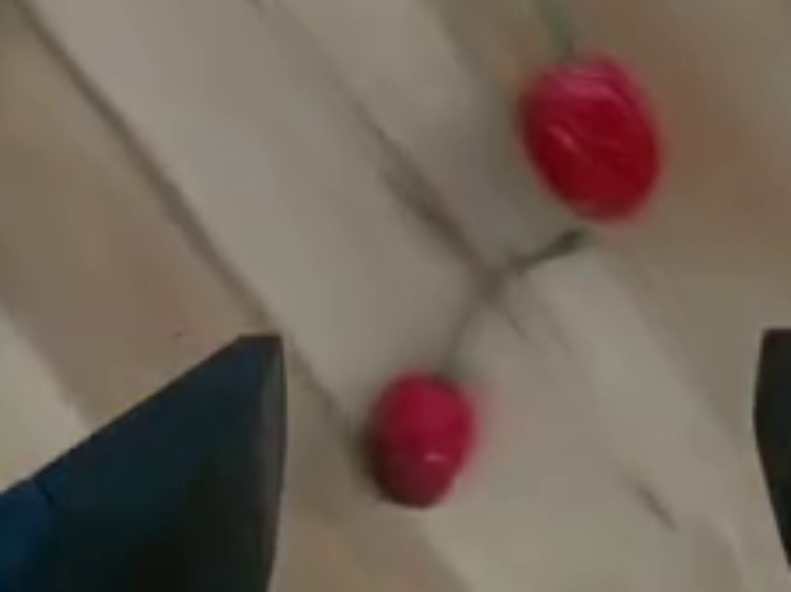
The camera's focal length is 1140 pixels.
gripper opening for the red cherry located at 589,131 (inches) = 0.8
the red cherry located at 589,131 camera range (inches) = 6.8
